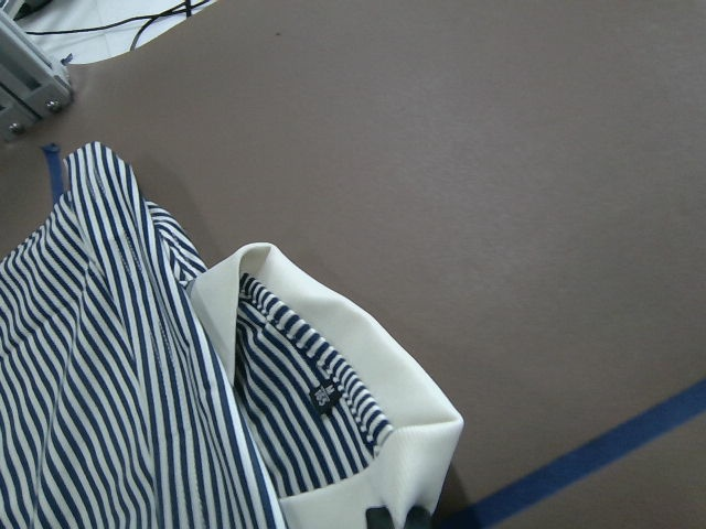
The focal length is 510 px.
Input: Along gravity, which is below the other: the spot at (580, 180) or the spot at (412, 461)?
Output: the spot at (580, 180)
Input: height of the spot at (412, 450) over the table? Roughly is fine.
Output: 5 centimeters
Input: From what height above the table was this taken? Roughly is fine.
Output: 22 centimeters
